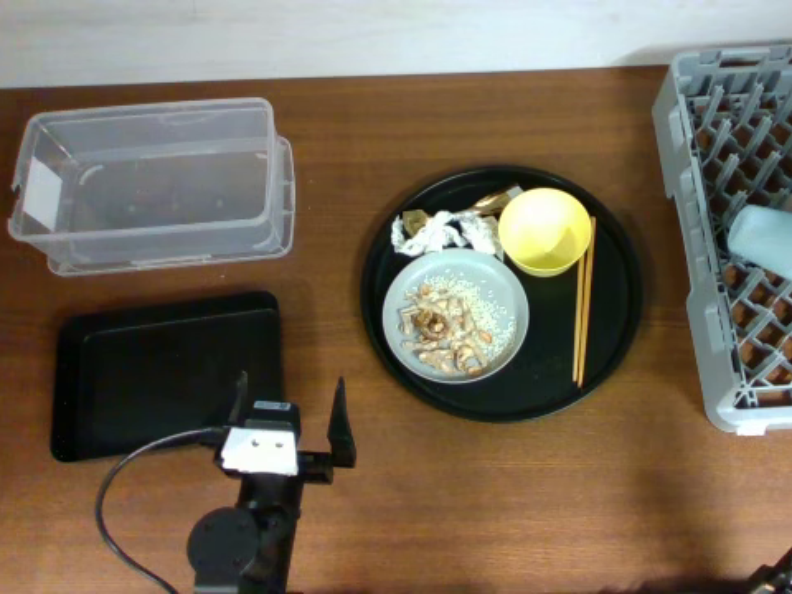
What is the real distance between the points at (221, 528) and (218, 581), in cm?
4.0
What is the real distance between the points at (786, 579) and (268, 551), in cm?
46.4
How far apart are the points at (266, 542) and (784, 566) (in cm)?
47.9
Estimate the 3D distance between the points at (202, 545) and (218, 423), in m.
0.142
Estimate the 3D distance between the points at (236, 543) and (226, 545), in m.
0.008
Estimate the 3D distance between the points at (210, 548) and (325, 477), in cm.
15.1
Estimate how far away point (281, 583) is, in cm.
66.5
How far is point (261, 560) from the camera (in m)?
0.610
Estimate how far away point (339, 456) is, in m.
0.738
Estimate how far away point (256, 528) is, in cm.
60.3
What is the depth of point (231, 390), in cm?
74.5
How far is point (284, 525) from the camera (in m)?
0.683
